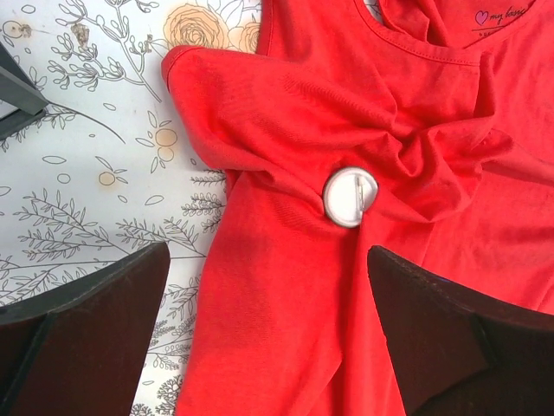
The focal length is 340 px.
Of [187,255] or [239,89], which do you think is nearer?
[239,89]

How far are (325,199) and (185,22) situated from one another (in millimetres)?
141

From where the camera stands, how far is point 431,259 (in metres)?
0.27

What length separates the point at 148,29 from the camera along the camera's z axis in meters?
0.20

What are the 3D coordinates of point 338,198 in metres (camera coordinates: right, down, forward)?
(0.046, -0.009, 0.230)

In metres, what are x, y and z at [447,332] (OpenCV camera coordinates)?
(0.044, 0.030, 0.083)

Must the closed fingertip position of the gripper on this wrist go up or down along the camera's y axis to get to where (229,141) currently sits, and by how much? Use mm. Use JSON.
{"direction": "up", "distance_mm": 58}

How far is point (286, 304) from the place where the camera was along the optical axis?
0.23m

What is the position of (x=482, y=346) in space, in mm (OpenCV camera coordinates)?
(44, 28, 69)

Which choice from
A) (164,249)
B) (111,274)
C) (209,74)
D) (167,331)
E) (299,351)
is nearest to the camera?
(111,274)

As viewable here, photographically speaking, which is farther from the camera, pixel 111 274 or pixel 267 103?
pixel 267 103

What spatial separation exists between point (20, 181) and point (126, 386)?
0.14 m

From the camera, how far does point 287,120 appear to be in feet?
0.67

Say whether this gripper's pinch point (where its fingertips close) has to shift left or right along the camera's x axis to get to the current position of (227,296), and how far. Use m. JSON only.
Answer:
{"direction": "left", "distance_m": 0.026}

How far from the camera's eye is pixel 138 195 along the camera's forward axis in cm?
20.4

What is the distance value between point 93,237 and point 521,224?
353 mm

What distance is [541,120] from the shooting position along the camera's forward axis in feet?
1.02

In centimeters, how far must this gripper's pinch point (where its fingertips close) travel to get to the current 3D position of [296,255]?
8.0

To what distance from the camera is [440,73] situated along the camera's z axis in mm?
243

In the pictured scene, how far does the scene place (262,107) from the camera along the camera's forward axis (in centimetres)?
19.5

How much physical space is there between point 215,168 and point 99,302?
0.12 m

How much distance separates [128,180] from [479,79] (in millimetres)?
261

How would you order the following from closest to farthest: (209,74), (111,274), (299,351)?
(111,274) → (209,74) → (299,351)

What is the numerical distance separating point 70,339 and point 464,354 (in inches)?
3.56

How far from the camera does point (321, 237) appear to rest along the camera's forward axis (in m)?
0.23

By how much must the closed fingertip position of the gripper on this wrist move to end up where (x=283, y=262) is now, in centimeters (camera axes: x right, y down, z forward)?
(1.0, 1.5, 7.3)

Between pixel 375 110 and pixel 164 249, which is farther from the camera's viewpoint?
pixel 375 110
